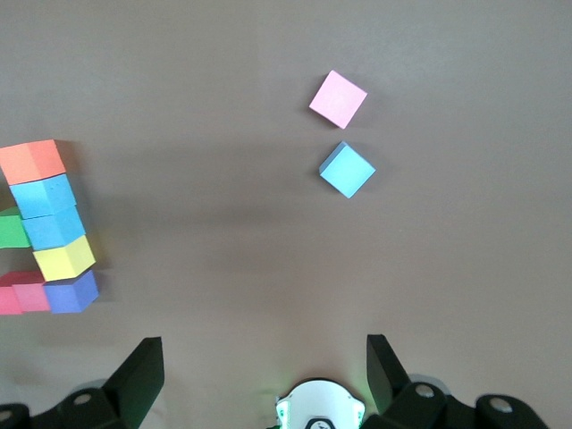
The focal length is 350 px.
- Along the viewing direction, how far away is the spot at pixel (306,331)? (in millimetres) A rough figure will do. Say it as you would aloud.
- Six hundred ninety-nine millimetres
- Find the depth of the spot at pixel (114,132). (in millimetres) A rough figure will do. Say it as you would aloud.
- Five hundred ninety-three millimetres
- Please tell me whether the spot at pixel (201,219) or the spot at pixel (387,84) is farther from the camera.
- The spot at pixel (201,219)
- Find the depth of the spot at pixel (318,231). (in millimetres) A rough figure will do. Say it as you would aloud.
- Six hundred twenty-five millimetres
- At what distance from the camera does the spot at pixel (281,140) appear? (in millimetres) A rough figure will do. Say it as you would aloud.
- Five hundred seventy-seven millimetres
